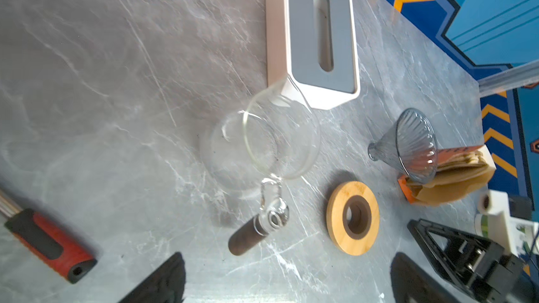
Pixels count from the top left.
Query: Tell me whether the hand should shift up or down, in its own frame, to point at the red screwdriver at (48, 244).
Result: Down
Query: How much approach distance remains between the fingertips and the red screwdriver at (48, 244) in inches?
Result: 2.3 inches
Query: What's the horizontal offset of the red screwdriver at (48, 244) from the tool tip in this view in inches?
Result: Left 7.4 inches
